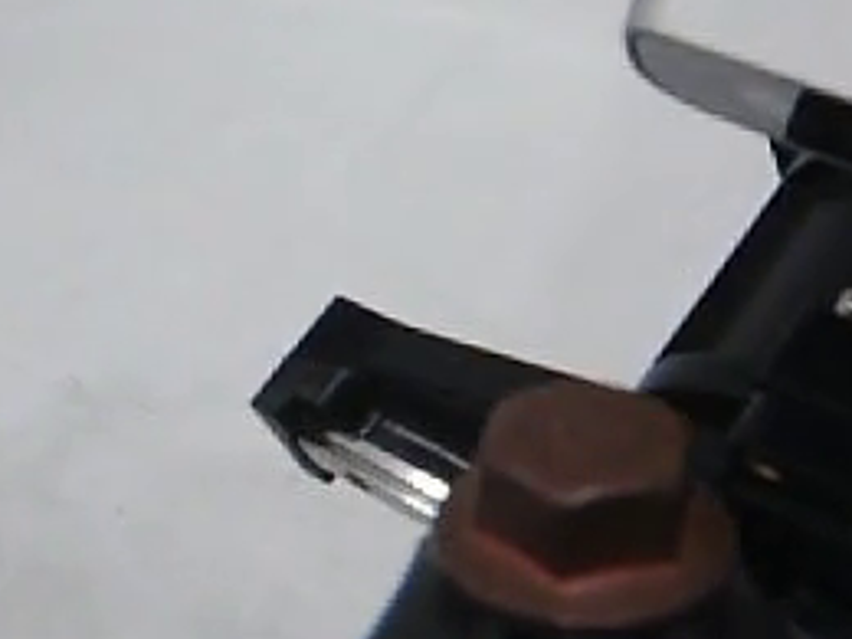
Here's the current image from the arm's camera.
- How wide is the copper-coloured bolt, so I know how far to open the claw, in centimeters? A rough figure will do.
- Around 2 centimeters, I'd say.
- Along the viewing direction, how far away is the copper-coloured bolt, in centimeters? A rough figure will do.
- I'd say 10 centimeters.
